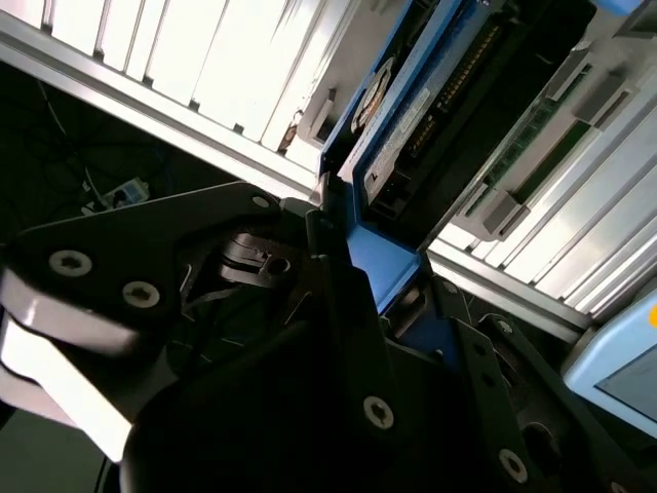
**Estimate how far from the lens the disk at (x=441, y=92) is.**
Roughly 0.118 metres from the viewpoint.

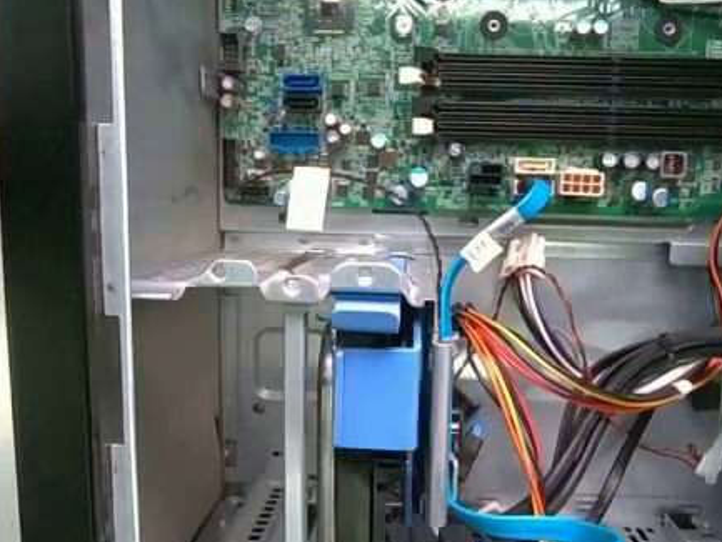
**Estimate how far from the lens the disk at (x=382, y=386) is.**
Roughly 0.165 metres from the viewpoint.

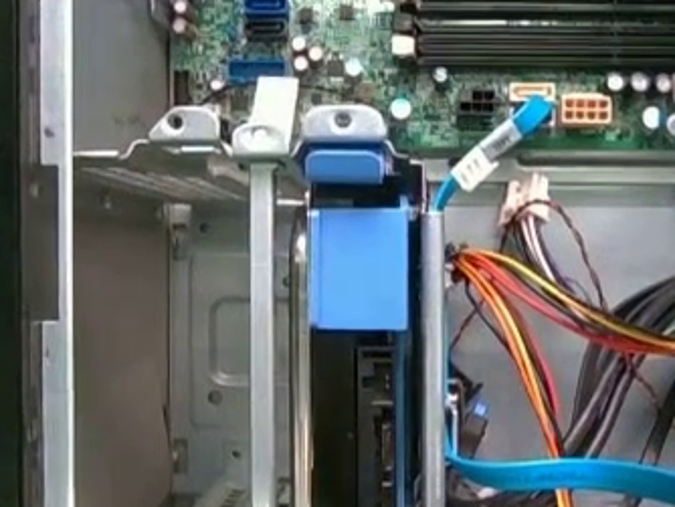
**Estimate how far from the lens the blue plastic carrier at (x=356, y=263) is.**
Roughly 0.174 metres from the viewpoint.

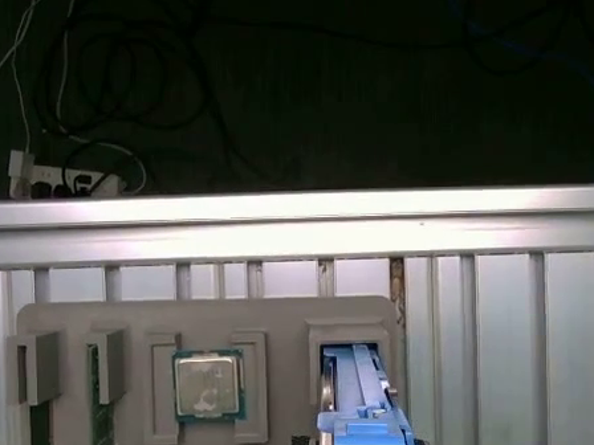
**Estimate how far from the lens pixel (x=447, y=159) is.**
Roughly 1.119 metres from the viewpoint.

